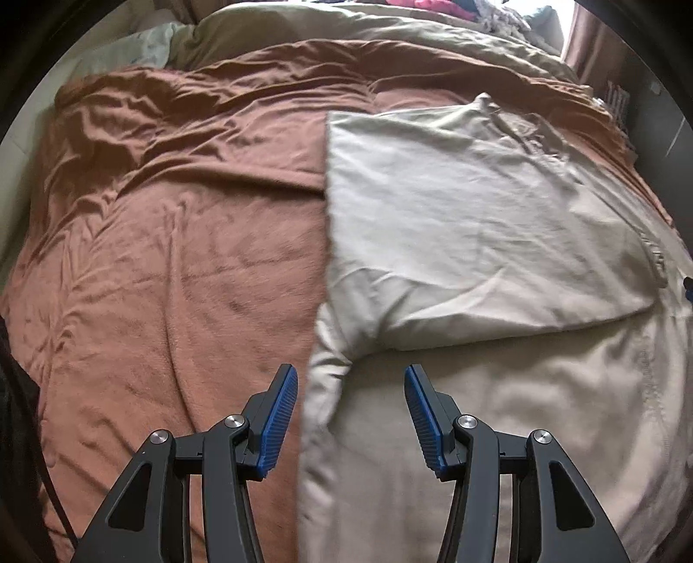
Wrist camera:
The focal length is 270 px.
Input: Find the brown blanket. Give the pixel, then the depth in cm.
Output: <173, 260>, 19.2 cm
